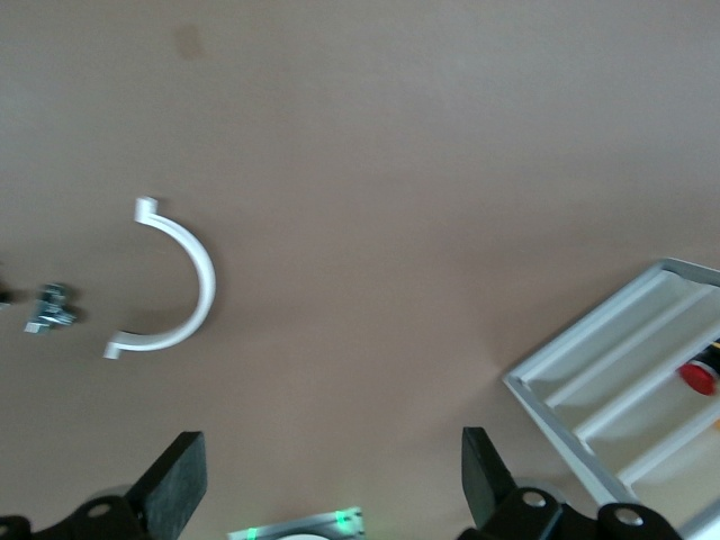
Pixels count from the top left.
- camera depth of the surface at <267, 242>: 51.7 cm.
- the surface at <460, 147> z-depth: 51.5 cm.
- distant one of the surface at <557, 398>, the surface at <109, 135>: The surface at <557, 398>.
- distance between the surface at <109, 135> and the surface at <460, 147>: 38.9 cm.
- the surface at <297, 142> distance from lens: 48.8 cm.
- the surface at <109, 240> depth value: 49.1 cm.
